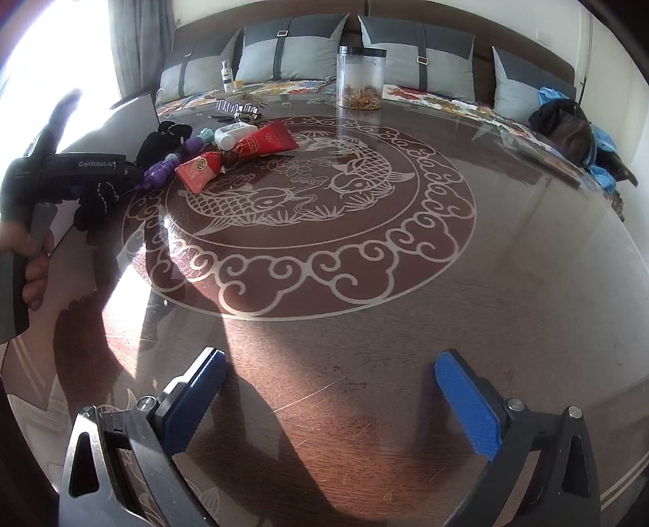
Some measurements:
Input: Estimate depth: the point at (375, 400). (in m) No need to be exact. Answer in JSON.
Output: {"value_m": 0.10}
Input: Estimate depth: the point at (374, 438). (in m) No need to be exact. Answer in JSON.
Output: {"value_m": 0.09}
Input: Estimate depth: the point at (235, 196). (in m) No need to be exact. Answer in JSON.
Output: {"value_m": 0.19}
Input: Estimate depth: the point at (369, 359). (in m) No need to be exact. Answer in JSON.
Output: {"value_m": 0.11}
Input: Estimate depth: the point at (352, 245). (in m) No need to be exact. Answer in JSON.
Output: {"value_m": 0.16}
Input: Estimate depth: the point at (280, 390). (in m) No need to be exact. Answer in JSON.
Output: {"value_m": 0.11}
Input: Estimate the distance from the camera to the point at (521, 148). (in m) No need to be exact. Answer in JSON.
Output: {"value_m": 0.29}
